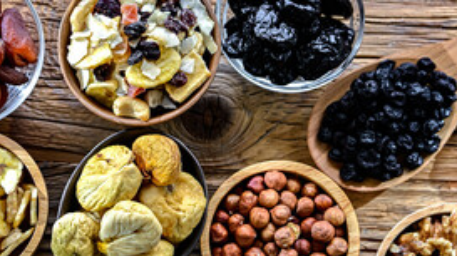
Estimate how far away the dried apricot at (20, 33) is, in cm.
44.3
